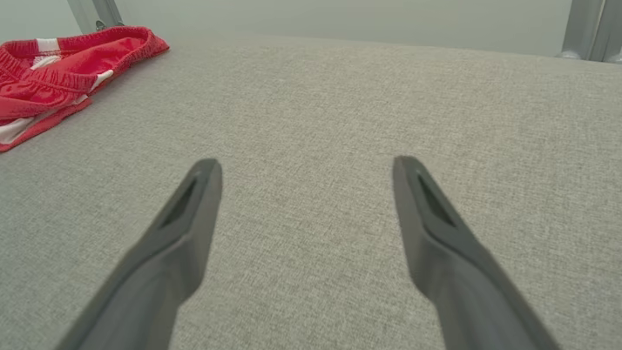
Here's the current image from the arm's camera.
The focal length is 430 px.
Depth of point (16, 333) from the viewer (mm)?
About 230 mm.
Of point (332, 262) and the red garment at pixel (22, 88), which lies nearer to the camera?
Point (332, 262).
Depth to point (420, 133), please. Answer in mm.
About 297 mm.
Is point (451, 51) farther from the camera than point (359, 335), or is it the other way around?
Point (451, 51).
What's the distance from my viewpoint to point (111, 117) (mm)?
About 380 mm.
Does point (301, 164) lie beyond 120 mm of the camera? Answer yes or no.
Yes.
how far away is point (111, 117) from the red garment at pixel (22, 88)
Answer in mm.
About 86 mm.
